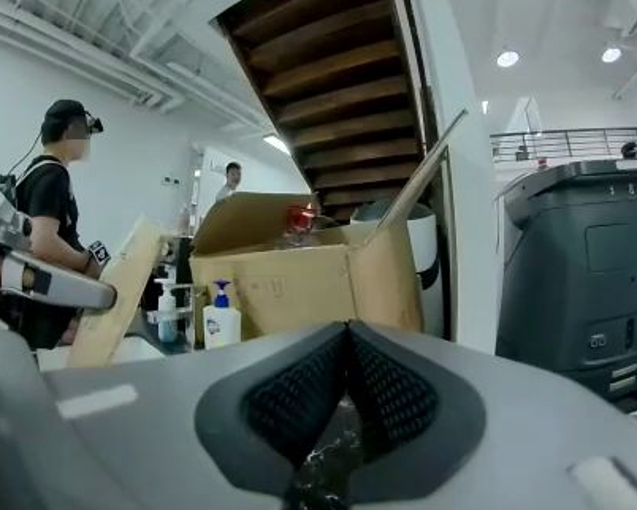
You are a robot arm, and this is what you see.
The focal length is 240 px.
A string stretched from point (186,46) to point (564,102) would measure 6.8 meters.
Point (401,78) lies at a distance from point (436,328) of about 1.7 meters.
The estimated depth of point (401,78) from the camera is 1.3 meters.
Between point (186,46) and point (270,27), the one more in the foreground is point (270,27).
